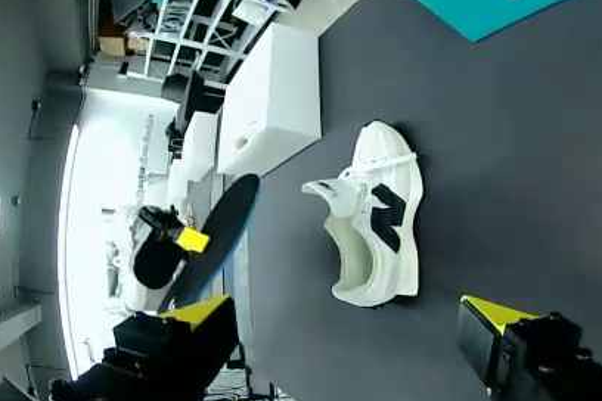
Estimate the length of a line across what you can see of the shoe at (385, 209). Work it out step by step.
Actual size: about 14.7 cm
Edge pixels: (324, 228), (419, 200)
Size in the image = sqrt((419 - 324)^2 + (228 - 200)^2) = 99 px
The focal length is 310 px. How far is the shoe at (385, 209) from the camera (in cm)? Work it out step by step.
Depth = focal length * actual size / size in the image = 310 * 14.7 / 99 = 46.0 cm
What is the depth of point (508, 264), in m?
0.341
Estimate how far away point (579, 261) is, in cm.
26.9
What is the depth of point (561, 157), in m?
0.299
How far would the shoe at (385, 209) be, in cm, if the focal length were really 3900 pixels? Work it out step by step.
Depth = focal length * actual size / size in the image = 3900 * 14.7 / 99 = 579.1 cm
